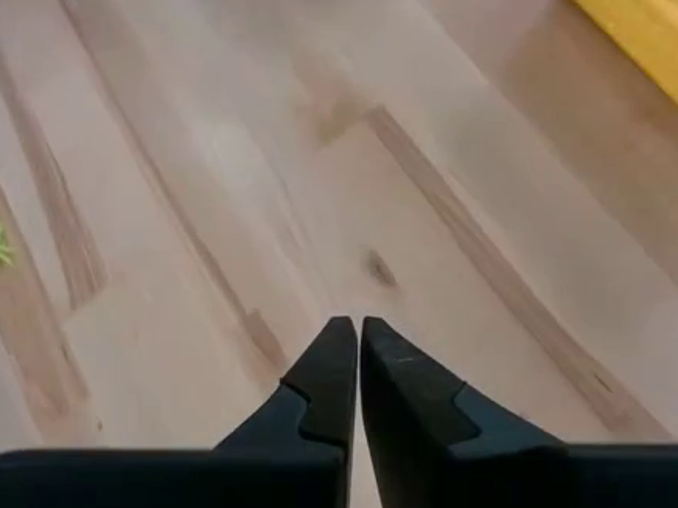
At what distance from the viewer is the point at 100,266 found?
28.5cm

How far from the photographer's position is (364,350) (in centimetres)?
9.3

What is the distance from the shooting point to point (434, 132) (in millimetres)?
240

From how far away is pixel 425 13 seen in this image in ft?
0.826

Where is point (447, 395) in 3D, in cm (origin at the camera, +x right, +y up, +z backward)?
(1.5, -2.0, -7.3)

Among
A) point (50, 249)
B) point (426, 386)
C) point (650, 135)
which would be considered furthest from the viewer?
point (50, 249)

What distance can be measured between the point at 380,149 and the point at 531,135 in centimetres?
6.8

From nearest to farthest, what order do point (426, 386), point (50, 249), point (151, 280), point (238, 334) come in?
point (426, 386) < point (238, 334) < point (151, 280) < point (50, 249)

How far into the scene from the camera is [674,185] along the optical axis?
208 millimetres

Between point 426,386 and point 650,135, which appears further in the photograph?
point 650,135

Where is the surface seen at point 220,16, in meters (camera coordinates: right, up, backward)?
(-0.068, 0.136, -0.288)

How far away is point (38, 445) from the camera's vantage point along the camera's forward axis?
0.277 m

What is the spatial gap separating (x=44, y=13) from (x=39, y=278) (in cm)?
18.3

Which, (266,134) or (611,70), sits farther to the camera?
(266,134)

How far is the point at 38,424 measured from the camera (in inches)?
11.01

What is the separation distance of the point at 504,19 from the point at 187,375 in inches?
9.13

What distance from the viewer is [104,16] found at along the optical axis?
12.43 inches

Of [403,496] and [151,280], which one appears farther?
[151,280]

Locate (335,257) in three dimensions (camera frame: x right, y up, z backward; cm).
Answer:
(-0.2, -0.2, -24.4)

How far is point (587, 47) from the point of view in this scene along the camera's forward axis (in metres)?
0.227

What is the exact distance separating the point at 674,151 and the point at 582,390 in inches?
4.08

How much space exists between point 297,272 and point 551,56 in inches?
5.97

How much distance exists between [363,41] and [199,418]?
20.8 cm
